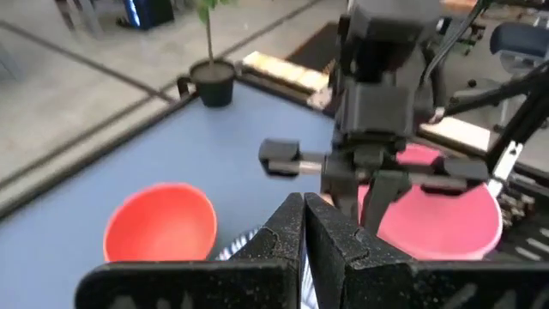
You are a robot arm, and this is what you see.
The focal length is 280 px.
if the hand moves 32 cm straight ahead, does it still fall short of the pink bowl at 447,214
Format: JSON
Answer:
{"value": false}
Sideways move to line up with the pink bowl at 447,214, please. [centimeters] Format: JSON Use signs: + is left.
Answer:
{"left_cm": -18.5}
